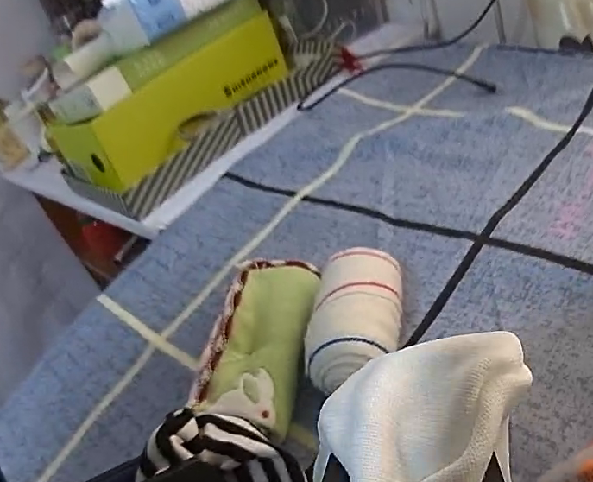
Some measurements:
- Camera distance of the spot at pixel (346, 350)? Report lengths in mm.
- 237 mm.
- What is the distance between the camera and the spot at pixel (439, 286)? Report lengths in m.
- 0.301 m.
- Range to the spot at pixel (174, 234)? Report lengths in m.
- 0.451 m.
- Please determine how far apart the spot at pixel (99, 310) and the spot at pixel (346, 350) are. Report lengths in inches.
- 10.2 in.
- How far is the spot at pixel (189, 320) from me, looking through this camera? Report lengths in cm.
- 36.5 cm.
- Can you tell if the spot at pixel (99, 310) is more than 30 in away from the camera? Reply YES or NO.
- NO.
